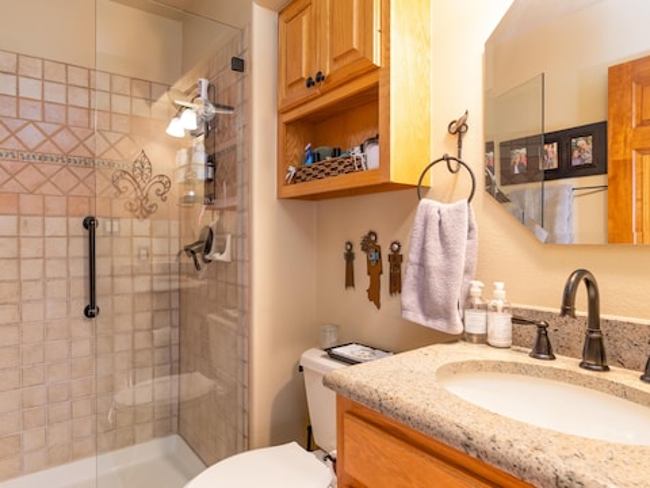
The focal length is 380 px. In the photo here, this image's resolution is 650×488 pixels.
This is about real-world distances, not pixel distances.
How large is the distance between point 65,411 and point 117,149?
141cm

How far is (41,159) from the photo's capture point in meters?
1.82

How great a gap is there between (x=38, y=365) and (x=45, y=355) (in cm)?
5

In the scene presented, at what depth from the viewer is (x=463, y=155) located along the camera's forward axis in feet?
4.19

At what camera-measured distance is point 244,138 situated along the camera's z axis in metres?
1.67

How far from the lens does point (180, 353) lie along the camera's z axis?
201cm

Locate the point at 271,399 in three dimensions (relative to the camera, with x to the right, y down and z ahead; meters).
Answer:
(-0.25, 0.69, 1.68)

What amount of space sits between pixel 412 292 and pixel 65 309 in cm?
177

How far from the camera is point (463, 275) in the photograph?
1.18 m

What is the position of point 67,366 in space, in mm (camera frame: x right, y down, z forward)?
(-1374, 652, 1872)

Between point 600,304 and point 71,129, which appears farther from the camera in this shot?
point 71,129

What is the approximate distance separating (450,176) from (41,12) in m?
2.19

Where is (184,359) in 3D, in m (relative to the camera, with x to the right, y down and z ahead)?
(-0.76, 0.63, 1.98)

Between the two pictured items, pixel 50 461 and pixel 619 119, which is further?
pixel 50 461

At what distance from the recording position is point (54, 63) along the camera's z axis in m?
1.87

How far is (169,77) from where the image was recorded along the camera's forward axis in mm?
1795

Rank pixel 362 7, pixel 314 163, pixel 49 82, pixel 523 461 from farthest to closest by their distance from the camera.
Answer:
pixel 49 82 → pixel 314 163 → pixel 362 7 → pixel 523 461

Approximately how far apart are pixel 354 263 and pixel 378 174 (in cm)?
50

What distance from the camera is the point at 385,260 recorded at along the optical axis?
152 cm

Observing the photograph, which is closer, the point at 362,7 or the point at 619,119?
the point at 619,119

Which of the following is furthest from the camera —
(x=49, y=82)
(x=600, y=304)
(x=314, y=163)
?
(x=49, y=82)

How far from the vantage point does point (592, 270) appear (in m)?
1.04

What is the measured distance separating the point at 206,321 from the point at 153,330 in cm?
33
